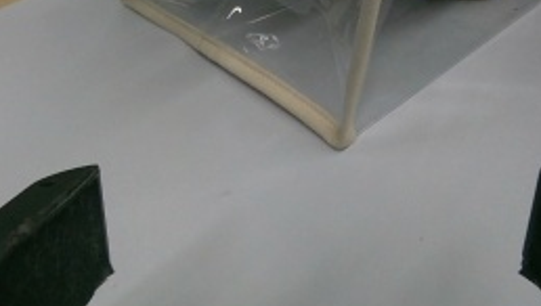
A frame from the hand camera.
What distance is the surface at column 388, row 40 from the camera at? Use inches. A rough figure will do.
It's about 10 inches away.
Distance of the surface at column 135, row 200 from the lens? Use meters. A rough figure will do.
Maybe 0.20 meters.
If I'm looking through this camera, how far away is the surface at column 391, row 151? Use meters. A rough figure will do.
About 0.21 meters.
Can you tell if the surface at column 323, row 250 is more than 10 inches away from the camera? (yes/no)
no
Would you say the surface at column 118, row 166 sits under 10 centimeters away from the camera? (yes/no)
no
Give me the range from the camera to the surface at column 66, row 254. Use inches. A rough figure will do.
It's roughly 3 inches from the lens.
